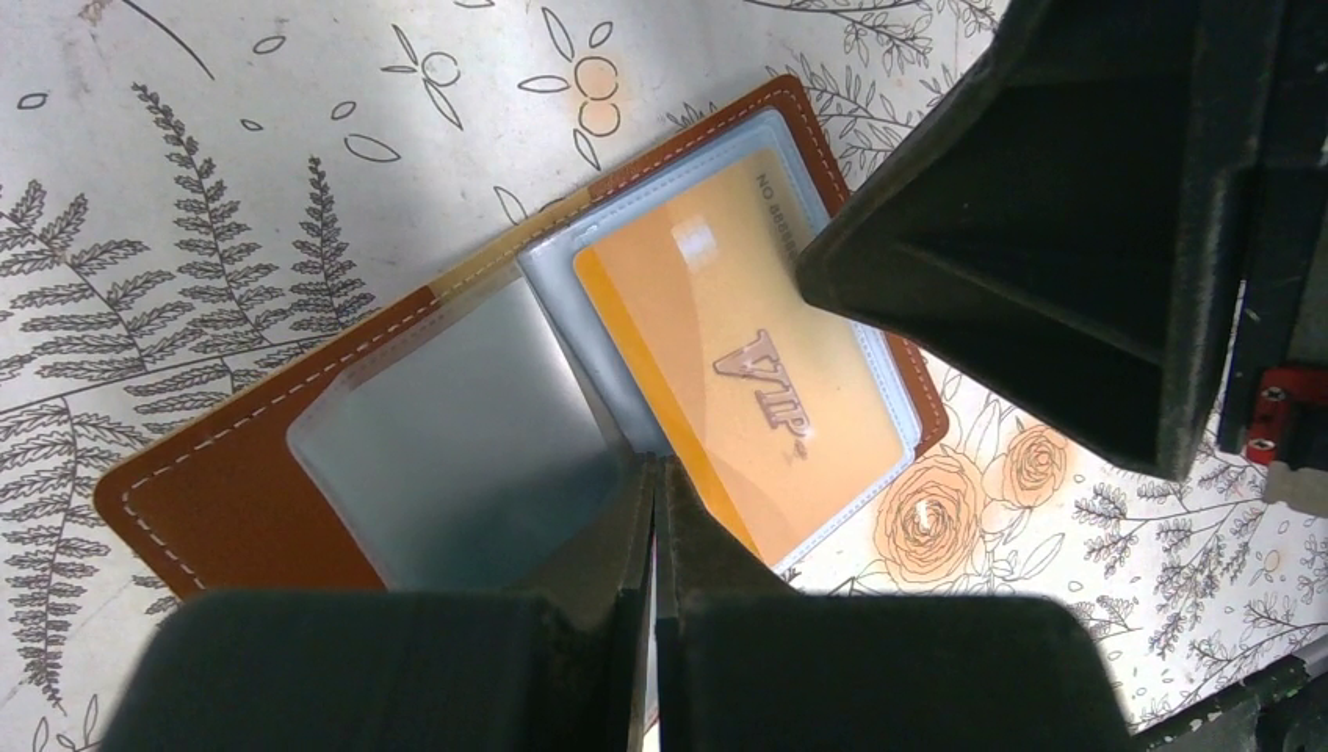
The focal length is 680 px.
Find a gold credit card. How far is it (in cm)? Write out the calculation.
Pixel: (744, 361)
Opposite edges: (668, 199), (840, 509)
Size in the image = √((840 − 668)² + (509 − 199)²) = 355 px
Physical size ≈ 8.4 cm
Distance = focal length × physical size / size in the image = 680 × 8.4 / 355 = 16.1 cm
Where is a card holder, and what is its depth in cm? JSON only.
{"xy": [246, 505], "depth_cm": 12.2}
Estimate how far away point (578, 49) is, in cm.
14.0
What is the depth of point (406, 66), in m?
0.129
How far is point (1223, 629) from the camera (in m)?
0.251
